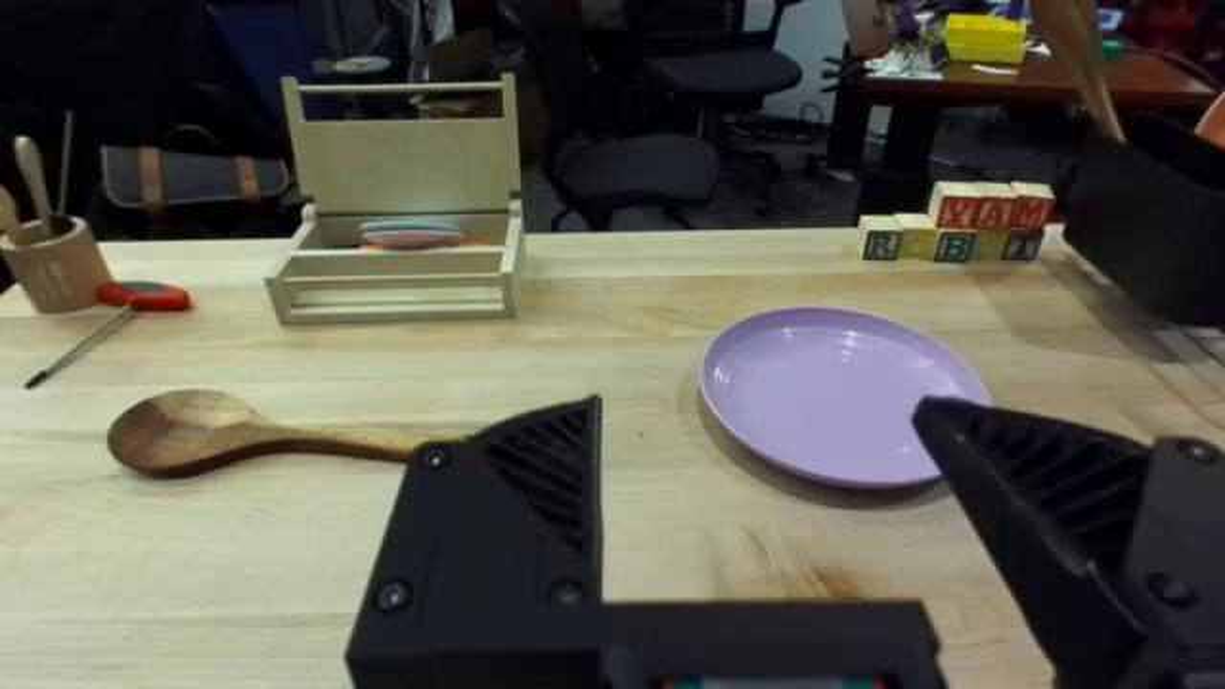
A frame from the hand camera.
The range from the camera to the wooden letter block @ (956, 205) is 59cm.
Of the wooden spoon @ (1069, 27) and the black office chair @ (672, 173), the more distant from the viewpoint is the black office chair.
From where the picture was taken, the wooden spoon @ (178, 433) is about 43cm away.
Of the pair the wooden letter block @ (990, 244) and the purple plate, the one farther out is the wooden letter block.
